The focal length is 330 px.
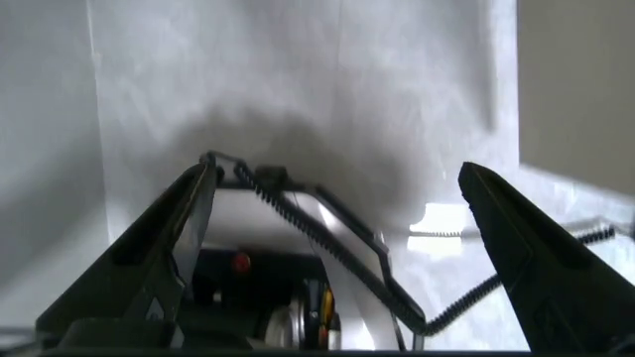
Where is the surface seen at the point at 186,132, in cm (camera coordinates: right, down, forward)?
(-28.6, -10.0, 71.1)

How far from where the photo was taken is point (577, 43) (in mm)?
349

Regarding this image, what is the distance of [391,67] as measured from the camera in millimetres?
625

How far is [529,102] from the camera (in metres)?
0.463

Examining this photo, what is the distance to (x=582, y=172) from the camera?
36.7cm

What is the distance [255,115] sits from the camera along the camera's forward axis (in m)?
0.681

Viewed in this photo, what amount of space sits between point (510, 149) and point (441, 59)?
0.222 metres

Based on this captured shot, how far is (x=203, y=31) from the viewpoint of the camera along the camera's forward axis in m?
0.653

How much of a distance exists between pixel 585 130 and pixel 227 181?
1.501 feet

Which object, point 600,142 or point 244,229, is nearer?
point 600,142

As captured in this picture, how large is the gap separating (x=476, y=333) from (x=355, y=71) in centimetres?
63.4

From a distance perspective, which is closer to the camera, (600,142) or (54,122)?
(600,142)

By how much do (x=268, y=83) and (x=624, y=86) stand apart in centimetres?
54.0

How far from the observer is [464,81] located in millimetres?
614

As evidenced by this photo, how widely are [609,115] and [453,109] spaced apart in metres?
0.319

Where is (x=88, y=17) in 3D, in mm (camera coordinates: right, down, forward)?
(-472, -333, 667)

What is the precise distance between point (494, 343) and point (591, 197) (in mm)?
376

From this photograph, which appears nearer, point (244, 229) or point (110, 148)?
point (244, 229)

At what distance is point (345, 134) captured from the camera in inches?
26.30

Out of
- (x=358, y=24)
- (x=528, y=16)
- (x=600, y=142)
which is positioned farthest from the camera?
(x=358, y=24)

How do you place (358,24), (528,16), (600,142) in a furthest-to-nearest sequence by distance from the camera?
(358,24) → (528,16) → (600,142)

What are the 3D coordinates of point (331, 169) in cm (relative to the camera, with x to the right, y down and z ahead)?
(3.3, -1.8, 68.9)

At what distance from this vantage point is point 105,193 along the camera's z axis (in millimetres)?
780
